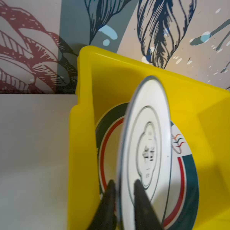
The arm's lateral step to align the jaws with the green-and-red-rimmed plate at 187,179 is 4 in right.
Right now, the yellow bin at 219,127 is 13 in from the gripper tips.
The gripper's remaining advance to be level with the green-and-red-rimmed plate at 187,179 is 3 in.
